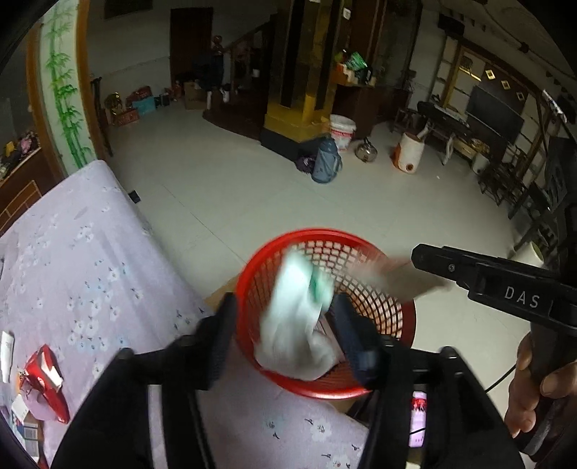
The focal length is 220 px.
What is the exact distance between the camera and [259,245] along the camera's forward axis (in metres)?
1.276

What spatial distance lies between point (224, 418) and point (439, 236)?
6.163 feet

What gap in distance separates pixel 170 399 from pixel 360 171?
218.1cm

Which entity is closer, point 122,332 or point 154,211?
point 122,332

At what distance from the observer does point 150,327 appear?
20.2cm

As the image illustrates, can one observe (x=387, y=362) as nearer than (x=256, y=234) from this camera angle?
Yes

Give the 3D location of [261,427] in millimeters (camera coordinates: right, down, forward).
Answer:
(-23, 173, 150)

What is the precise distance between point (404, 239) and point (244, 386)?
1541mm

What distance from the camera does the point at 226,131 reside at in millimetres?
2321

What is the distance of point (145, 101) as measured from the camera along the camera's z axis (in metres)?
2.739

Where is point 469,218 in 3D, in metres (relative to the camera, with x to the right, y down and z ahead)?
(1.949, -0.230, 1.770)

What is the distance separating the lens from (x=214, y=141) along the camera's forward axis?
211.9 centimetres

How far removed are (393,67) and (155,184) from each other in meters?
4.372

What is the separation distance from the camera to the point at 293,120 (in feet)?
5.573

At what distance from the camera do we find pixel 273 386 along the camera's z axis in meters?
0.181

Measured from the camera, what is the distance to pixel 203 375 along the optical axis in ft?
0.207

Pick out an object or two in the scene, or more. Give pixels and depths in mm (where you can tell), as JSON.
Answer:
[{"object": "blurry white glove", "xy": [294, 318]}, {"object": "red basket", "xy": [406, 318], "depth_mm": 226}]

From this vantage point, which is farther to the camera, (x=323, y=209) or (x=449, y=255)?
(x=323, y=209)
